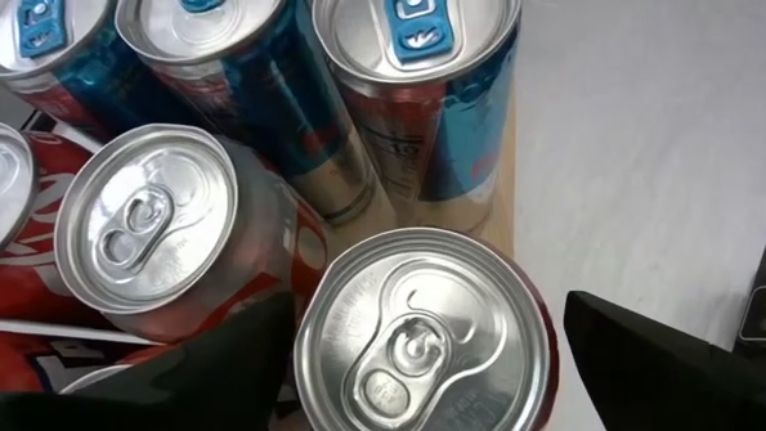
Getting the TCP in line with the silver-and-red can at (191, 236) takes 6 centimeters to the left and 2 centimeters up.
The distance from the camera to the red can at (21, 362) comes out to 12 centimeters.
The along-axis distance from the fingertips to the blue can at (53, 50) works out to 4 centimeters.
Seen from the wrist camera, the blue can at (53, 50) is offset from the fingertips by 11 centimeters to the left.
The lateral correction needed for the red can at (21, 362) is to the left.
The silver-and-red can at (191, 236) appears at a camera distance of 11 centimeters.
